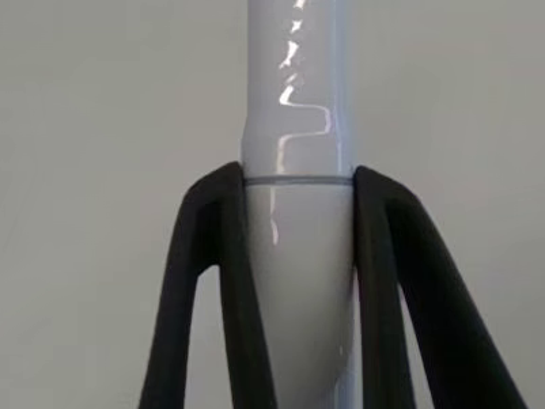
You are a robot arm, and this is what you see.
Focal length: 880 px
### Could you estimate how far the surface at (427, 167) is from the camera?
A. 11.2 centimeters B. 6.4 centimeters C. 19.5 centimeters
C

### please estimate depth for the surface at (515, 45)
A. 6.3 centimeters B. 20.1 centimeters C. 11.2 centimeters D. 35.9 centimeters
B

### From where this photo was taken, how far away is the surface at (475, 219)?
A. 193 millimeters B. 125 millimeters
A

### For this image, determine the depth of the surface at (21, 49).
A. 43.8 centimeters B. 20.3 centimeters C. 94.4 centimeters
B

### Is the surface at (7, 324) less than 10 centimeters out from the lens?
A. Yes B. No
B

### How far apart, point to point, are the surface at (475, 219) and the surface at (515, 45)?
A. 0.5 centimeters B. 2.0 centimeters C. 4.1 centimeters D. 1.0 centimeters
C

